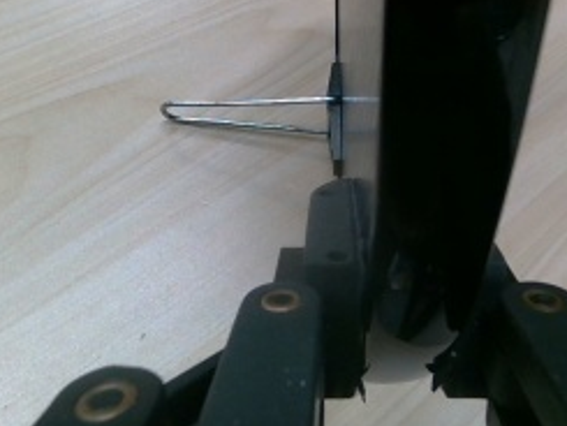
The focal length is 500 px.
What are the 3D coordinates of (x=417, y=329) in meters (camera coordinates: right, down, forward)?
(0.019, 0.016, 0.070)

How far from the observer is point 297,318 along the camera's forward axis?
0.231 feet

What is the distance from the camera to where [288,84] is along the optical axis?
23.1 cm

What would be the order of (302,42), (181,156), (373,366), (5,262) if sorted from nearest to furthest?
1. (373,366)
2. (5,262)
3. (181,156)
4. (302,42)

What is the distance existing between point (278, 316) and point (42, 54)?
0.657ft

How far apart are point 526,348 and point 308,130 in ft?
0.556

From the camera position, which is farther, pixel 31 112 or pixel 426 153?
pixel 31 112

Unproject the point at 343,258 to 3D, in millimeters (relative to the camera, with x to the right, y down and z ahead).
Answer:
(10, 7, 82)

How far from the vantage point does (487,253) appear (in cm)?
6.0

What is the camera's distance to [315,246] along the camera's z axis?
85 mm

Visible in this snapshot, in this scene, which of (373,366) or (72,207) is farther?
(72,207)

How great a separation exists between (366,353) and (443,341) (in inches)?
0.48

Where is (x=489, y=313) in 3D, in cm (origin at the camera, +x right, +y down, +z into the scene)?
(3.2, 1.6, 7.5)

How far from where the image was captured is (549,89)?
246mm

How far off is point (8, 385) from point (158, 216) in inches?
2.90

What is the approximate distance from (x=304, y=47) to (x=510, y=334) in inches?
7.81

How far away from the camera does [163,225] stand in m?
0.201

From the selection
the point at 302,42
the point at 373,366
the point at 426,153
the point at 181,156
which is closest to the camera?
the point at 426,153

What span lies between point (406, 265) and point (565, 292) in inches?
1.12

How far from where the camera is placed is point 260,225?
204 mm

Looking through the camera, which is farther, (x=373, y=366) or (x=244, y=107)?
(x=244, y=107)

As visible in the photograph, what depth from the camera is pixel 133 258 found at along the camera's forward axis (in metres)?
0.195

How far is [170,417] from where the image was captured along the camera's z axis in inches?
2.58
